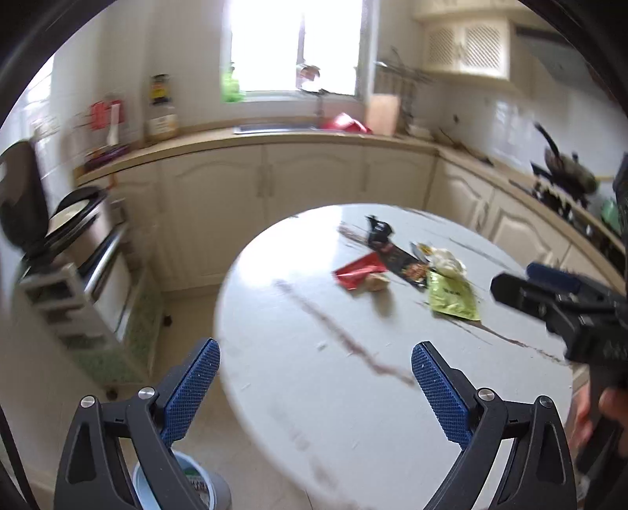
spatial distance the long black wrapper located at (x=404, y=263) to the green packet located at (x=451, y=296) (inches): 4.2
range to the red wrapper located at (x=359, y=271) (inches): 15.6
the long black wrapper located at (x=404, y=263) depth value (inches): 16.6
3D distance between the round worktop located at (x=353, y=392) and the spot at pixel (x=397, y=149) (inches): 44.8
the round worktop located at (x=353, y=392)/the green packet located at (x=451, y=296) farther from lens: green packet
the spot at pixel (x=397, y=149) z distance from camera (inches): 41.3
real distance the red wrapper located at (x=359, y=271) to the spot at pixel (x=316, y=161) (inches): 30.4
